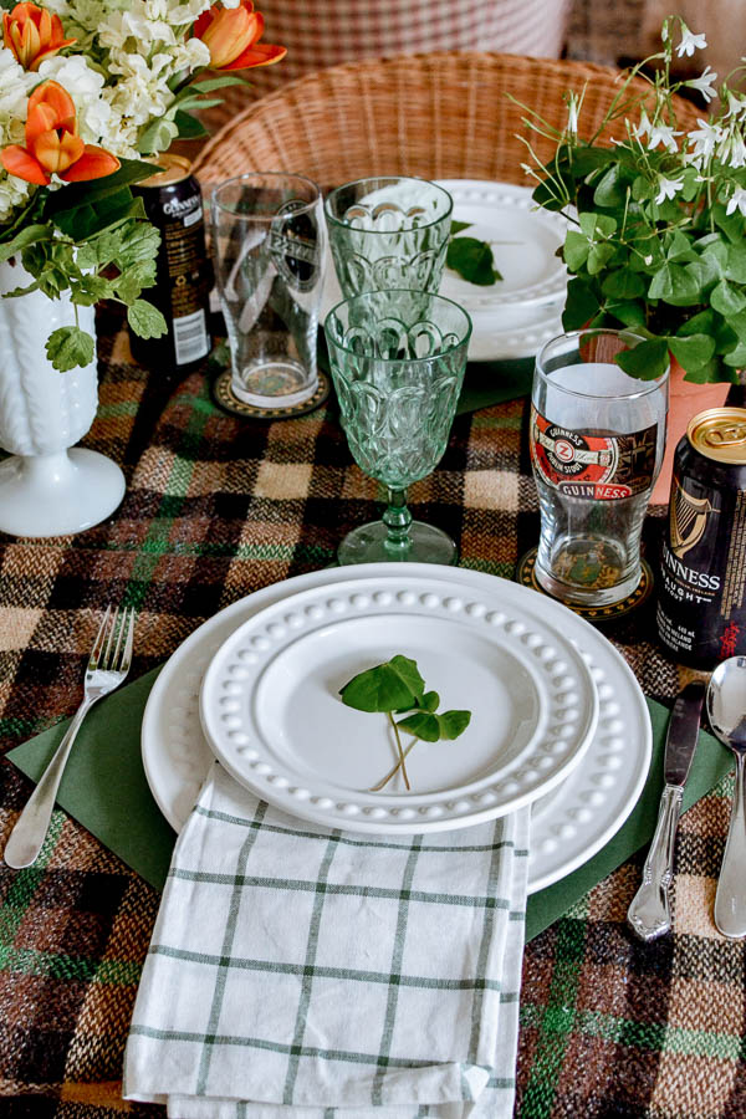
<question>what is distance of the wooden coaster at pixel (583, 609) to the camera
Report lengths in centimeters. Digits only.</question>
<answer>108.3</answer>
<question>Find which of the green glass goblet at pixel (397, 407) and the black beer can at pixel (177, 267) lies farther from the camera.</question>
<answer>black beer can</answer>
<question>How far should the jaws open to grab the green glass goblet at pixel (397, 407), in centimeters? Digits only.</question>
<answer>7.3</answer>
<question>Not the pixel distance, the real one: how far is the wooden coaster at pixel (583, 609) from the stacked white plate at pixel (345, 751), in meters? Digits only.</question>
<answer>0.207</answer>
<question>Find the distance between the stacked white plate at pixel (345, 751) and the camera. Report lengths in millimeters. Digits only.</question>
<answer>961</answer>
